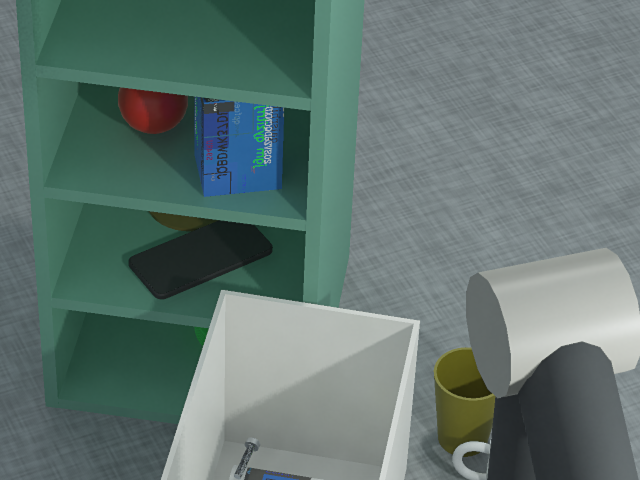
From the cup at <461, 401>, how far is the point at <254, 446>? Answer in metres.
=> 0.22 meters
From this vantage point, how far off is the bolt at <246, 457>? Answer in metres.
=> 2.26 meters
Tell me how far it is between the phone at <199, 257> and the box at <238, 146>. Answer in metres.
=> 0.22 meters
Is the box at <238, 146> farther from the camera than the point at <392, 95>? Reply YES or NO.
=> NO
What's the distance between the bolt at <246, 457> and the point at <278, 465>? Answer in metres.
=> 0.07 meters
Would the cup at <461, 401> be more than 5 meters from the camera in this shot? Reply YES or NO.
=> NO
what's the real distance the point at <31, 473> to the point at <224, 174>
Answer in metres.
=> 0.41 meters
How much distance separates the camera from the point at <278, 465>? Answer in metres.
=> 2.32 meters
